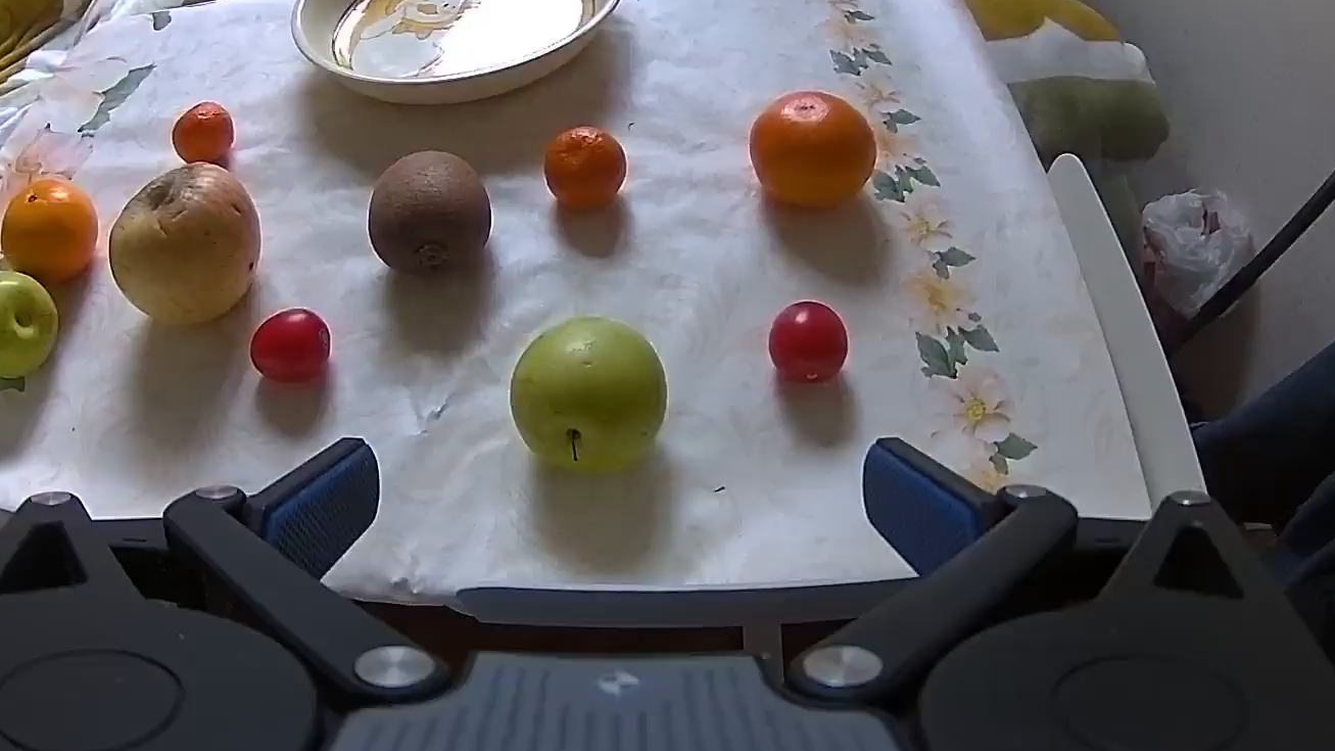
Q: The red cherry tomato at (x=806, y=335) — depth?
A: 11.0 inches
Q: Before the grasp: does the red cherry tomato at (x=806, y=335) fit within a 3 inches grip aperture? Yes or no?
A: Yes
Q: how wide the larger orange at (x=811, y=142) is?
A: 2.2 inches
